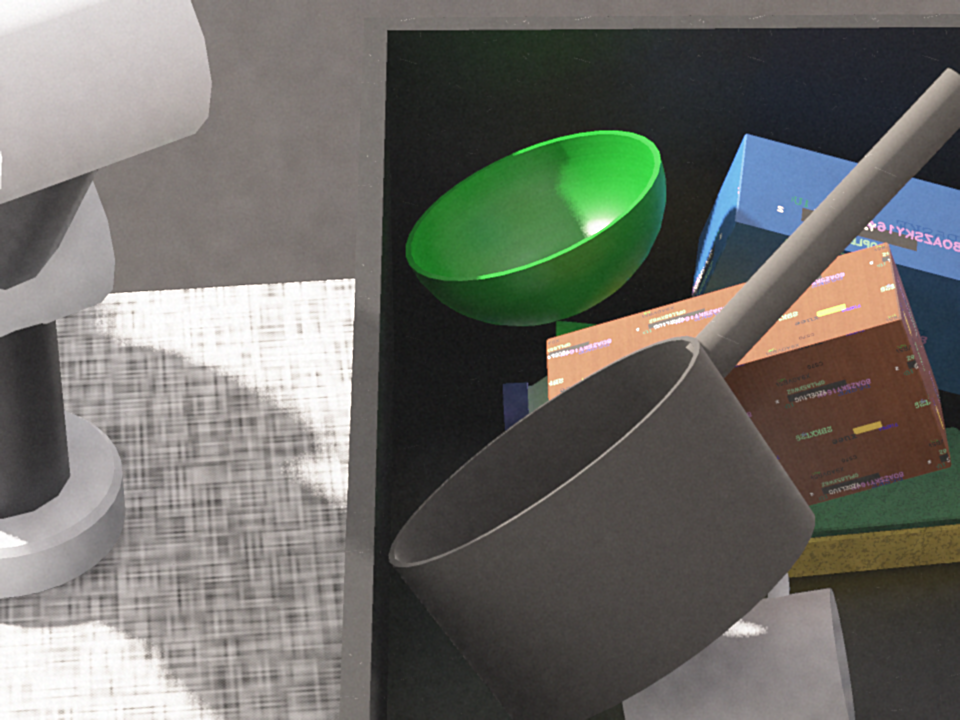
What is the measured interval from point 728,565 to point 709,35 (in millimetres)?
443

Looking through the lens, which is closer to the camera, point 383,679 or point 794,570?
point 383,679

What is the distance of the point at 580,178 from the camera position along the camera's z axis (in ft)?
6.252

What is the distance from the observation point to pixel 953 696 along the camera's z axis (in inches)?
71.81

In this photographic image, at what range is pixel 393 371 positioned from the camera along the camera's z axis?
202.3 cm

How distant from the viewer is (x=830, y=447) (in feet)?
5.628

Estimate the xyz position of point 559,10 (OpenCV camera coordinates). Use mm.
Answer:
(52, -230, 2385)

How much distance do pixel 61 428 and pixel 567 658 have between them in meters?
0.423

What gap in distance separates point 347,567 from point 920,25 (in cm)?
52.3

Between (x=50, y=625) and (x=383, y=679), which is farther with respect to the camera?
(x=50, y=625)

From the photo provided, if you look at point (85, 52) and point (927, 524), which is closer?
point (85, 52)

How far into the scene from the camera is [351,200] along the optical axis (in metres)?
2.462

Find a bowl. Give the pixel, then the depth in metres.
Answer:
[539,224], 1.910 metres

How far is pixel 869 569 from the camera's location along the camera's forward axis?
1.897 meters

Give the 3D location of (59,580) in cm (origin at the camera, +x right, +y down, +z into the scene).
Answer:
(-21.9, 11.5, 189.0)

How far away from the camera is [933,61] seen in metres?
1.929

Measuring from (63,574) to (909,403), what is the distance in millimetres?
469

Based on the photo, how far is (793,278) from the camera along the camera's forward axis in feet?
5.299
